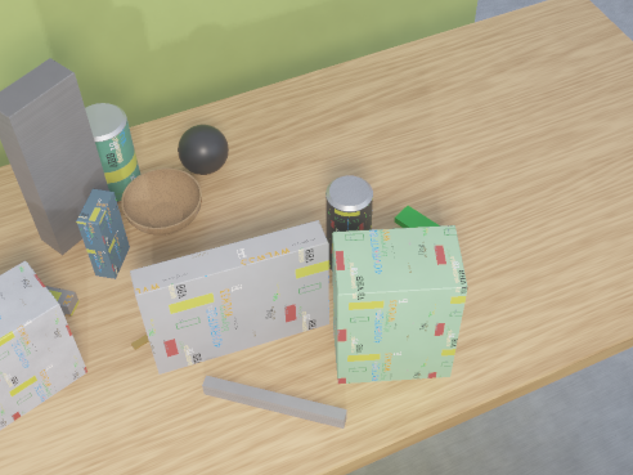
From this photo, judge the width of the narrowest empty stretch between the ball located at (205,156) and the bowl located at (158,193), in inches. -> 0.5
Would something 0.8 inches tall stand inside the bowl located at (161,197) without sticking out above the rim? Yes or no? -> Yes.
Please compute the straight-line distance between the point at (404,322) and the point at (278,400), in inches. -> 6.6
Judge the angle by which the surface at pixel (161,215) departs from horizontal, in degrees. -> 0
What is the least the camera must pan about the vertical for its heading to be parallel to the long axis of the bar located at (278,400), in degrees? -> 73
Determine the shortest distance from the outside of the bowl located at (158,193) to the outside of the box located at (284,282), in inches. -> 5.5
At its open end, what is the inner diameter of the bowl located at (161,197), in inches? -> 3.8
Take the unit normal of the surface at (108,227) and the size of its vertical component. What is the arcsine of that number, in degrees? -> 0
